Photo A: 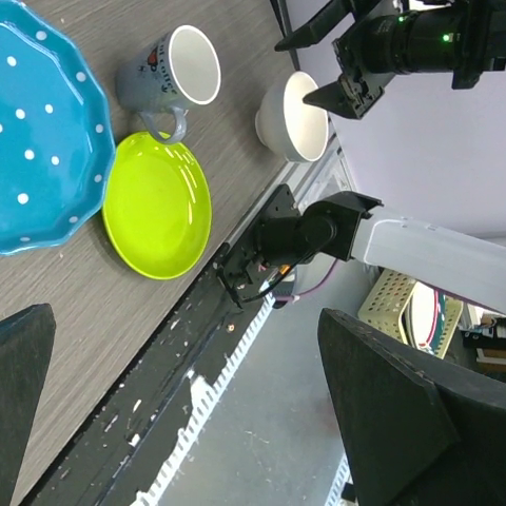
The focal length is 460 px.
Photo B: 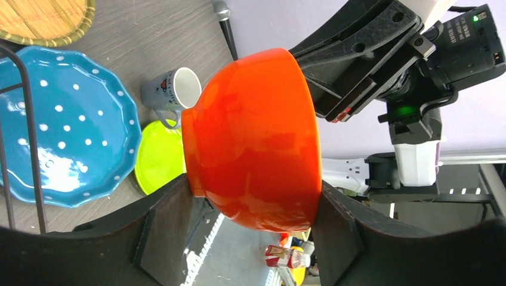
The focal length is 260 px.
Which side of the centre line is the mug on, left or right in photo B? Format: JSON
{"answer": "left"}
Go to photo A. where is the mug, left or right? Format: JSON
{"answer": "left"}
